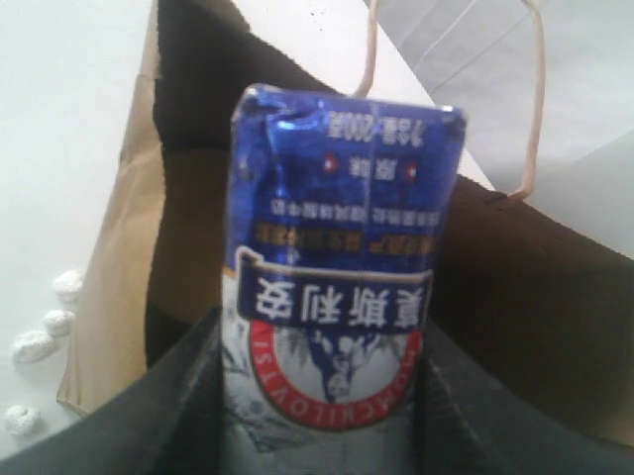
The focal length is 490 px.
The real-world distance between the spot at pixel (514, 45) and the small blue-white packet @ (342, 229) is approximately 56.6 cm.
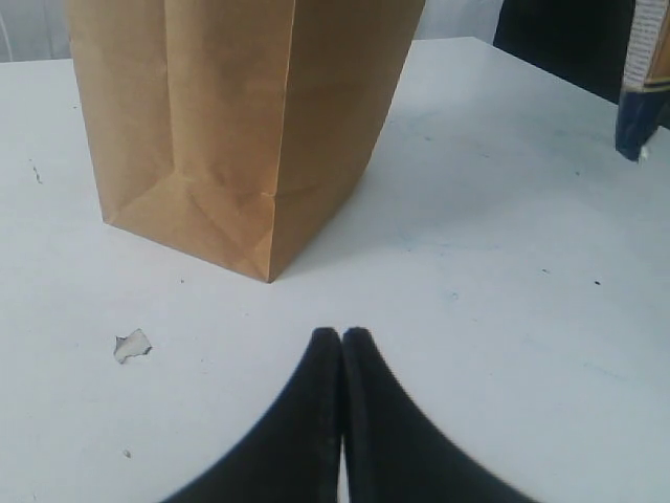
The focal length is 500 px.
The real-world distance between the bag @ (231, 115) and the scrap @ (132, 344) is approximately 12.0 cm.
